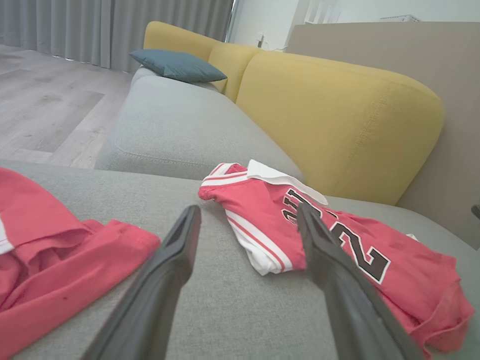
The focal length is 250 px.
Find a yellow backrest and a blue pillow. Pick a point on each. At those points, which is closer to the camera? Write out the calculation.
Yellow backrest: at (350, 116), depth ≈ 66.8 cm
Blue pillow: at (174, 65), depth ≈ 148.0 cm
Comparison: 66.8 < 148.0
Closer: yellow backrest
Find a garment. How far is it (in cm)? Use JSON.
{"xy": [23, 263], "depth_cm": 18.2}
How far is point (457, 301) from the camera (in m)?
0.288
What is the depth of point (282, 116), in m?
1.005
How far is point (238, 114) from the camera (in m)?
1.127
